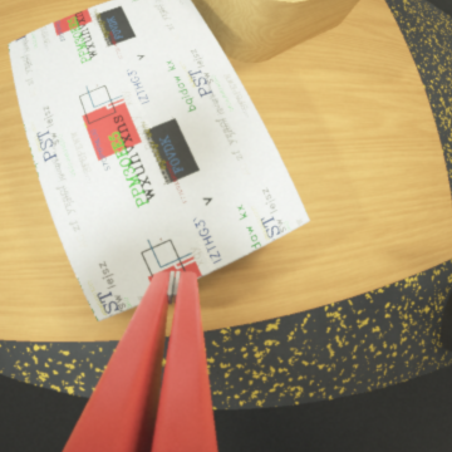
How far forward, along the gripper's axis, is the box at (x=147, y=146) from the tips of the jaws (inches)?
Around 2.9 in forward.
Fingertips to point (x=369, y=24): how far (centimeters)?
The fingertips are 35.4 cm from point (x=369, y=24).
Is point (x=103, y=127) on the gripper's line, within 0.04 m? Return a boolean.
False
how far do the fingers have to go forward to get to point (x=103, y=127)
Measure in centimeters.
Close to 7.7 cm.
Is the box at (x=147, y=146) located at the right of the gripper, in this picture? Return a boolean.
False
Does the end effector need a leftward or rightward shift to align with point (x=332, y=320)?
I'm going with right.
